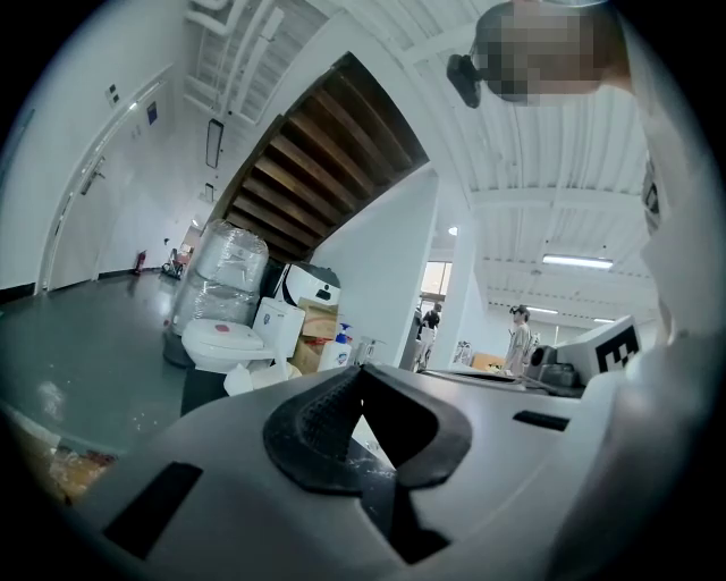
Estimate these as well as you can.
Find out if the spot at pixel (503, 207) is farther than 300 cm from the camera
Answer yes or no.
No
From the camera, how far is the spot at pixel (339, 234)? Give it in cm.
226.7 cm
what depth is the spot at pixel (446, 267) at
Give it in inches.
193.9 in
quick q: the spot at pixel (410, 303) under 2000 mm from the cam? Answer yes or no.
Yes
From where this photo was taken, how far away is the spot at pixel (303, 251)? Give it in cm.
243.5 cm
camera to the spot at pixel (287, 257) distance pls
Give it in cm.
239.6 cm
